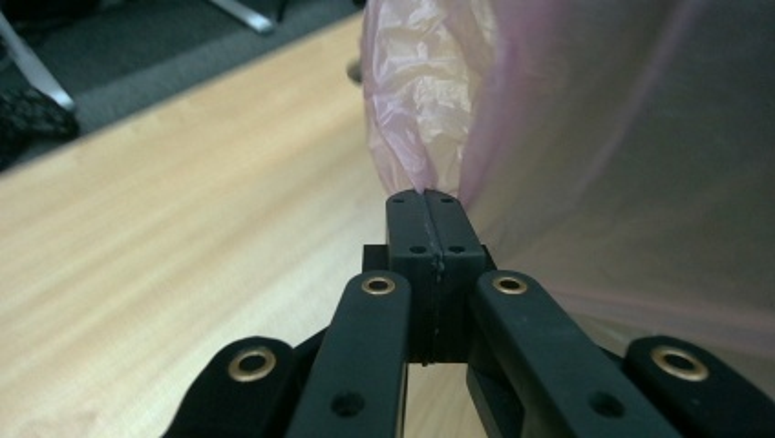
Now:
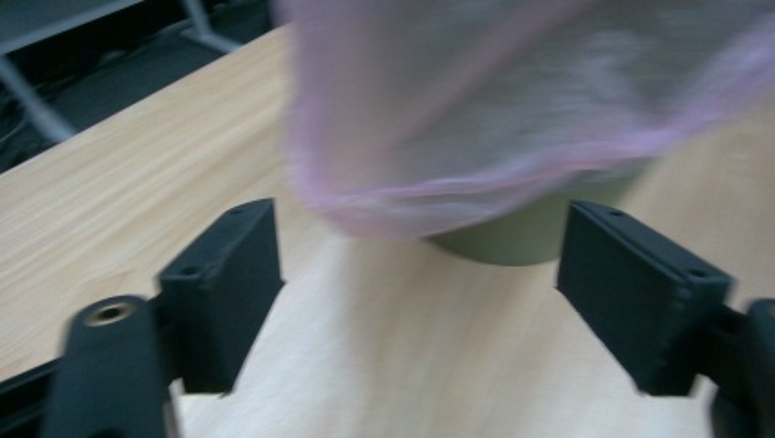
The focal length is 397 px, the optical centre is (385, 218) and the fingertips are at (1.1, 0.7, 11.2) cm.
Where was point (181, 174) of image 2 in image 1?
[184, 246]
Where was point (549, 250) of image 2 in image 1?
out of view
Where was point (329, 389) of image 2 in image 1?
out of view
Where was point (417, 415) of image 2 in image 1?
out of view
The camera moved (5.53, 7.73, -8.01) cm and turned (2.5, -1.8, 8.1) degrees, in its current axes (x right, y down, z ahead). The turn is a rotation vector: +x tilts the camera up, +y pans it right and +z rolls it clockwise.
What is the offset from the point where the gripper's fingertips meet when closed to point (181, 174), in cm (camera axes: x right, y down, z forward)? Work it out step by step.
Same point in image 1: (184, 246)
Lens distortion: small
With the camera's turn undone = (184, 246) rotated by (-2.5, 1.8, -8.1) degrees = (205, 290)
Disparity in y = 290 - 174 = 116 px
Pixels from centre = 290 - 218 = 72 px
Depth = (focal length · move down - pixels from centre · move ahead) / disparity = (397 · 7.73 - 72 · (-8.01)) / 116 = (3068.81 - (-576.72)) / 116 = 3645.53 / 116 = 31.4 cm
Right of the camera = (x - centre x) · depth / focal length = (181 - 385) · 31.4 / 397 = -16.1 cm
Down from the camera = (y - centre y) · depth / focal length = (174 - 218) · 31.4 / 397 = -3.5 cm
From the fingertips = (right, down, depth) - fingertips = (-16.1, -3.5, 31.4) - (1.1, 0.7, 11.2) = (-17.2, -4.2, 20.2) cm
If I closed now, would that point be between the fingertips? no
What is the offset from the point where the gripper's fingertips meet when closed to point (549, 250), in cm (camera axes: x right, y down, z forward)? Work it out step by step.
Same point in image 1: out of view, so can't triangulate
Depth ≈ 23.4 cm
Right of the camera = (x - centre x) · depth / focal length = (549 - 385) · 23.4 / 397 = 9.7 cm
Down from the camera = (y - centre y) · depth / focal length = (250 - 218) · 23.4 / 397 = 1.9 cm
From the fingertips = (right, down, depth) - fingertips = (9.7, 1.9, 23.4) - (1.1, 0.7, 11.2) = (8.6, 1.2, 12.2) cm
If I closed now, would that point be between the fingertips? no
